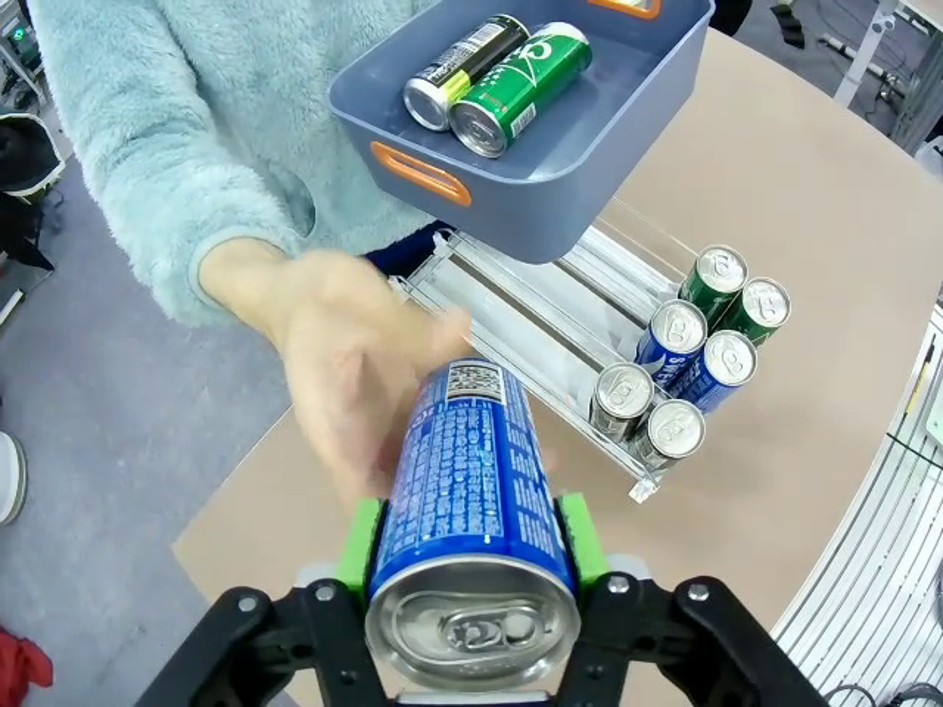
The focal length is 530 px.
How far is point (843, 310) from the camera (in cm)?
57.6
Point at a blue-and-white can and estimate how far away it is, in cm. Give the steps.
Location: (672, 339)
Edges: (650, 322), (691, 358)
Size in pixels = √((691 − 650)² + (358 − 322)²) = 55 px
True size ≈ 4.9 cm
Depth = focal length × true size ÷ size in pixels = 530 × 4.9 ÷ 55 = 47.2 cm
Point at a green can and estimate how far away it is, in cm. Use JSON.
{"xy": [715, 280], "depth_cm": 45.8}
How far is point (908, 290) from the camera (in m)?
0.572
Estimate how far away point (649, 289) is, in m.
0.610
